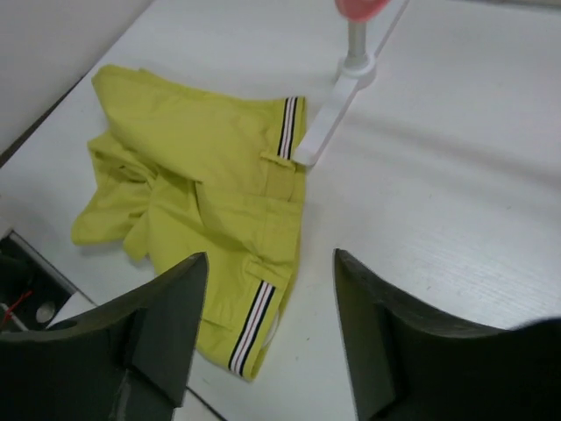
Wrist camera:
Estimate the distance from the fingertips to the trousers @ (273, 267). I need it in millimeters. A rough figure will do. Number only.
247
